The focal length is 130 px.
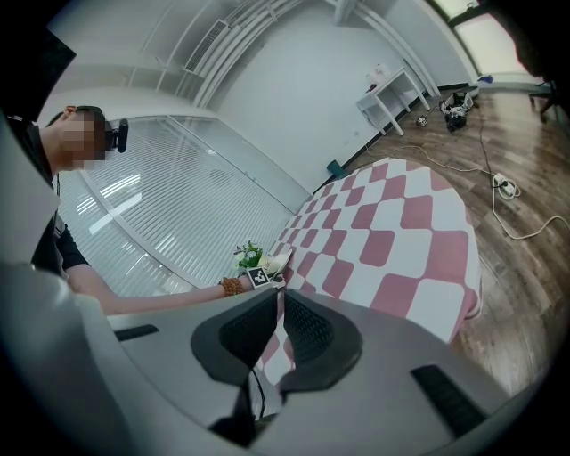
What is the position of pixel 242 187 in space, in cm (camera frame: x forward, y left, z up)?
(112.7, 35.9, 30.1)

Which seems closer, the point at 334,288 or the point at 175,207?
the point at 334,288

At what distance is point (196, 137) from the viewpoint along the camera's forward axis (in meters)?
1.09

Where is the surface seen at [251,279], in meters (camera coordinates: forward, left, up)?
(0.335, 0.085, -0.151)

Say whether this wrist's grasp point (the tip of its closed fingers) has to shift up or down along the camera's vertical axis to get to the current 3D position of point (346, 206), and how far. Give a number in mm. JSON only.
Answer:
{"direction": "up", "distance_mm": 103}

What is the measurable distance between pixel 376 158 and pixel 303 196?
1.26m

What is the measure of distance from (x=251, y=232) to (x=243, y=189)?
439mm

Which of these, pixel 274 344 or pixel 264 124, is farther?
pixel 264 124

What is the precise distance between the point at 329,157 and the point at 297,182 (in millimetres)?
748

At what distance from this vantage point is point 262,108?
1861mm

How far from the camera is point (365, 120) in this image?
70.67 inches

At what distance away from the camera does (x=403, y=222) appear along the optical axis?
0.687ft

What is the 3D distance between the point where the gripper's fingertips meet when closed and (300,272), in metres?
0.31

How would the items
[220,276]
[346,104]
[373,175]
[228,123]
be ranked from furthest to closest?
[228,123], [346,104], [220,276], [373,175]

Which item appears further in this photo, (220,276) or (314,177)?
(314,177)

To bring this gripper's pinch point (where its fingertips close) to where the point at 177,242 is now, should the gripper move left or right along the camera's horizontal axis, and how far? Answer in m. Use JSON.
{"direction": "left", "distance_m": 0.474}

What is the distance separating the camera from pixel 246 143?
75.25 inches

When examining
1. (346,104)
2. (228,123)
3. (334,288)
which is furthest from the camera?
(228,123)

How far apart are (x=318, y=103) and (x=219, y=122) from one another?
1649 mm

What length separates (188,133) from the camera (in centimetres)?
104.8

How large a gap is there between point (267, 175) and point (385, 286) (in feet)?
5.44

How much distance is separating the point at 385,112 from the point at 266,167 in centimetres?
185.8

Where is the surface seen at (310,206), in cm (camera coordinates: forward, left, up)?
(67.1, -13.3, 8.0)

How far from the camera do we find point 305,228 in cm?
55.8

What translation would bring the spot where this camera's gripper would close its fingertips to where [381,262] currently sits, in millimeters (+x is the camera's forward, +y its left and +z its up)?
(101, -183, -20)

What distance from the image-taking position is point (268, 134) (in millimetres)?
2085

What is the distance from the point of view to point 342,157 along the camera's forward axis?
2.20m
